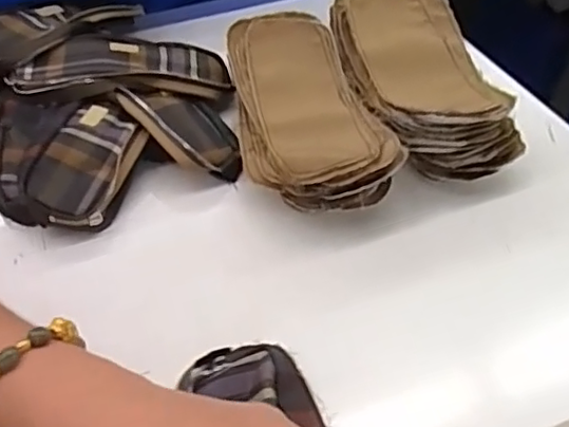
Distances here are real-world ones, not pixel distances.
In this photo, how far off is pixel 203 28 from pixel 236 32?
11.9 cm

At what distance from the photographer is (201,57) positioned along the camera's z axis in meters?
0.541

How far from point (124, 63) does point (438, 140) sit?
0.805 ft

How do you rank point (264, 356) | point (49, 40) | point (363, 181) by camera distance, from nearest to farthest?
point (264, 356)
point (363, 181)
point (49, 40)

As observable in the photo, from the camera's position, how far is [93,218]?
0.425 m

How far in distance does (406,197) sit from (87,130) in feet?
0.789

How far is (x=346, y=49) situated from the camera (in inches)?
21.56

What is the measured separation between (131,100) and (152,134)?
0.035m

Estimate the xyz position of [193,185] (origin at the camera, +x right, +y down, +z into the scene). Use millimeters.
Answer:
(-70, -22, 478)

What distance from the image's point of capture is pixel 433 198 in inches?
19.13

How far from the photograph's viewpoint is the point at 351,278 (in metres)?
0.447

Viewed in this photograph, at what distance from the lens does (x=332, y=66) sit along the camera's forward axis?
52.2 cm

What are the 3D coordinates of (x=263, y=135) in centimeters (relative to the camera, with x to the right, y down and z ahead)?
(-1.7, -5.8, 47.1)

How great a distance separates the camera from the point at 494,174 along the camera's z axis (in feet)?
1.646

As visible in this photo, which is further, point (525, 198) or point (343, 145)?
point (525, 198)

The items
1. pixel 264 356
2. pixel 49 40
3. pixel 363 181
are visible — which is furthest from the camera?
pixel 49 40

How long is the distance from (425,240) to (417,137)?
7.2 centimetres

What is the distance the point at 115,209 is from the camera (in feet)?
1.457

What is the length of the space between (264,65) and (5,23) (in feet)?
0.730

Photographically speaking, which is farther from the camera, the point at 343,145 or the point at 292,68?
the point at 292,68

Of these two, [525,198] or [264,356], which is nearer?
[264,356]

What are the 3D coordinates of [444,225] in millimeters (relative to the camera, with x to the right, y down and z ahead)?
(111, 7, 475)

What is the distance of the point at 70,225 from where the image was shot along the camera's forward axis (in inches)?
16.93
